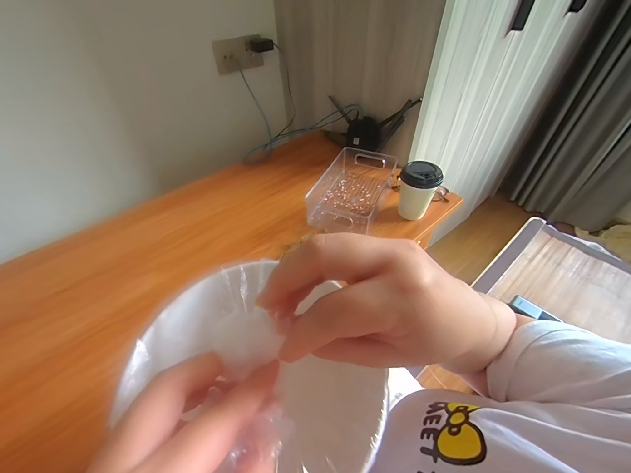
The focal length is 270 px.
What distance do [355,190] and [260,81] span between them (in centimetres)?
53.7

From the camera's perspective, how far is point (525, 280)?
3.175ft

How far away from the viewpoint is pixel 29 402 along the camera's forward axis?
41.5 cm

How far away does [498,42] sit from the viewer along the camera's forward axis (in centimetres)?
78.0

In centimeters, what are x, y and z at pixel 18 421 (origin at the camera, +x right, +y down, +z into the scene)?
(-42.9, 26.8, 39.6)

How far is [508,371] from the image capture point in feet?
0.859

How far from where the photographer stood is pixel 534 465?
0.568ft

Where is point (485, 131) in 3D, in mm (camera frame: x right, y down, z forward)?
(674, -416, 1088)

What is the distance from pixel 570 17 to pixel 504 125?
378mm

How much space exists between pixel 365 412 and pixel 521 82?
1.317 meters

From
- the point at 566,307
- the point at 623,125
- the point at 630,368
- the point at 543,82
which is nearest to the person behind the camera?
the point at 630,368

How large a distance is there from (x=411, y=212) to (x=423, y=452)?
48.8 cm

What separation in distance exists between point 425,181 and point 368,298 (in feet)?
1.681

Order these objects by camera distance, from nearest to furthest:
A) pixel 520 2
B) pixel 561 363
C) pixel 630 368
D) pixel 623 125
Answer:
1. pixel 630 368
2. pixel 561 363
3. pixel 520 2
4. pixel 623 125

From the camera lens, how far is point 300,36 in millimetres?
857

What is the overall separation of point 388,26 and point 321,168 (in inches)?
14.16

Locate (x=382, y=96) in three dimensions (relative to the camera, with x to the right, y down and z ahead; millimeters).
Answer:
(179, -378, 735)

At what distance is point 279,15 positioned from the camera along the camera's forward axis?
0.870 metres

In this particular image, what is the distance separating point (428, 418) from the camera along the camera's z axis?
0.259 meters

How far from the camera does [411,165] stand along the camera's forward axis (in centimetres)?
59.0

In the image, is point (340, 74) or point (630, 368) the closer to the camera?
point (630, 368)

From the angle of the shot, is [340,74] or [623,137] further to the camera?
[623,137]

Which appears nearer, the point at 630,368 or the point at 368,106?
the point at 630,368
